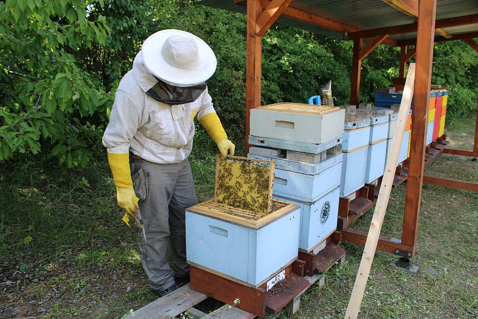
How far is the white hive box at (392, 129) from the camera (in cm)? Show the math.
Endpoints: (392, 120), (391, 138)
Physical span: about 19.6 cm
Span in pixels = sqrt((392 - 391)^2 + (138 - 120)^2) = 18 px
Focal length: about 380 px
Distance from the camera = focal length * physical span / span in pixels = 380 * 19.6 / 18 = 413.8 cm
